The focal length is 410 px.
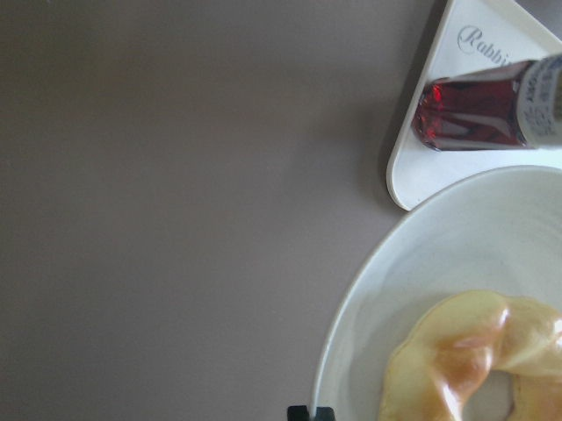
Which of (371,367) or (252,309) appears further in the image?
(252,309)

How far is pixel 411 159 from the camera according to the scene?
361 millimetres

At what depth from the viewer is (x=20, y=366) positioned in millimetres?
247

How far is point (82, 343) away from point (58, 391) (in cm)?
3.4

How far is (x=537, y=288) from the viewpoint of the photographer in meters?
0.194

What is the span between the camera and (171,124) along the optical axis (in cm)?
26.8

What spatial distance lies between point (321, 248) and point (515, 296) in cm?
16.2

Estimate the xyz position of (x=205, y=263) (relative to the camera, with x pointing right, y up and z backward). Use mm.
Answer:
(-54, -36, -291)

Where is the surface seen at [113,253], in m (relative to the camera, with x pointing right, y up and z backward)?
(-0.108, -0.026, -0.263)

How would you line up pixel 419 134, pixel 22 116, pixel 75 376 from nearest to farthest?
pixel 22 116 → pixel 75 376 → pixel 419 134

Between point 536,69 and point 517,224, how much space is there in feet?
0.535

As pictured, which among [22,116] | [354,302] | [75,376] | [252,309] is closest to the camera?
[354,302]

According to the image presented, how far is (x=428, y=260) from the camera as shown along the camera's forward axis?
0.180m

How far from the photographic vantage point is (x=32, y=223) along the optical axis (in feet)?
0.788

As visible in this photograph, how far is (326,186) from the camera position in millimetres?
327

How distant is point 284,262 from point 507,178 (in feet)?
0.601

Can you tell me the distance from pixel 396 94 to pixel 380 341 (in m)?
0.236

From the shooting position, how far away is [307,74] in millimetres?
307

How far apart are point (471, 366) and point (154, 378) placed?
0.693ft

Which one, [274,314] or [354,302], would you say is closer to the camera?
[354,302]

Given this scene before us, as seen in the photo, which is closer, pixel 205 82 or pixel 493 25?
pixel 205 82

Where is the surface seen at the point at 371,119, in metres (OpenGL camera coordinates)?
(0.075, 0.077, -0.338)

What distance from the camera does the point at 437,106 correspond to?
344 millimetres
